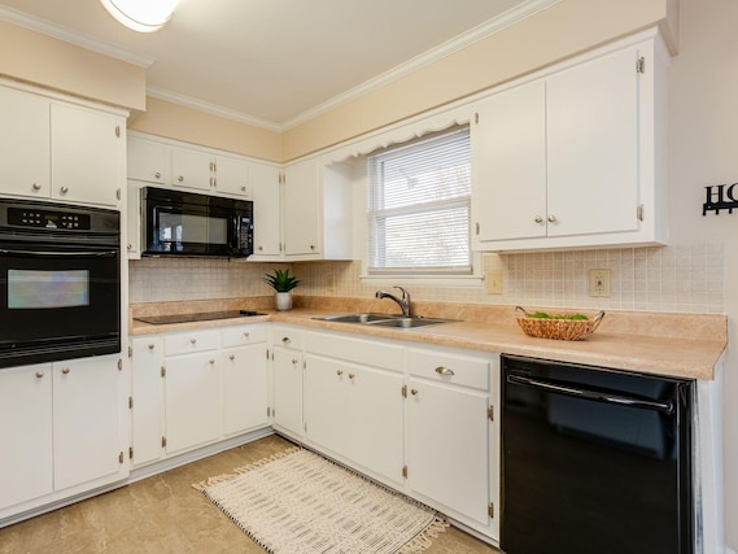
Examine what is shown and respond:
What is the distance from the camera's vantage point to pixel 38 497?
6.73ft

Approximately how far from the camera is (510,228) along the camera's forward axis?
203cm

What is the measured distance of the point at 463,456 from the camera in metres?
1.86

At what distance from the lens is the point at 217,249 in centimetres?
299

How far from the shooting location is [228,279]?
136 inches

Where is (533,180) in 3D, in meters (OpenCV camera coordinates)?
(0.77, -0.45, 1.94)

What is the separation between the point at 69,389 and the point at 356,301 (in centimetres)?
187

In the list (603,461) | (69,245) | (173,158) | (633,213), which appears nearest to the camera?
(603,461)

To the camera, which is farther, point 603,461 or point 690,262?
point 690,262

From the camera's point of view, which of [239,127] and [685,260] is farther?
[239,127]

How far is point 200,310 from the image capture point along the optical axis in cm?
326

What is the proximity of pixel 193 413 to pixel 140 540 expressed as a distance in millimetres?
824

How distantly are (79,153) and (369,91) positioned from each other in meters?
1.74

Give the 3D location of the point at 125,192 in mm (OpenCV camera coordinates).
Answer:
(-1380, -477, 2327)

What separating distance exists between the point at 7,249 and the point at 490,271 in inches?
98.1

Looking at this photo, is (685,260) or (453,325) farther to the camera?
(453,325)

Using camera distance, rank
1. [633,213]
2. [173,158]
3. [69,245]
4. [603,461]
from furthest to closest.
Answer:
[173,158] → [69,245] → [633,213] → [603,461]

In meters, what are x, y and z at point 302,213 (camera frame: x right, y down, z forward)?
(-0.53, -0.51, 3.32)

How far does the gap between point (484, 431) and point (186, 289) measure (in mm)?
2437

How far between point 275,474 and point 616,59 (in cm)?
272

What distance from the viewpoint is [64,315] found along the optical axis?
2.11 m

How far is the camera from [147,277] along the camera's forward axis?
9.83ft

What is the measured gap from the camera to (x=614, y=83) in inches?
67.4
